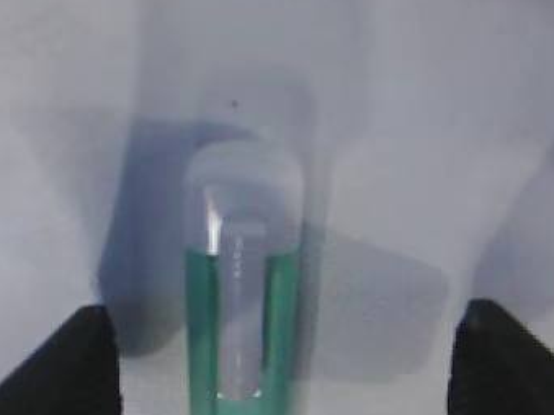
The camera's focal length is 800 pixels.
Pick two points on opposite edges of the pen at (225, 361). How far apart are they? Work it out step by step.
Real size ≈ 1.5 cm
Edge pixels: (190, 361), (291, 361)
Size in pixels = 291 - 190 = 101 px
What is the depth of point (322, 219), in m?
0.115
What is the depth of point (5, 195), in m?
0.112
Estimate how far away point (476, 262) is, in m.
0.119
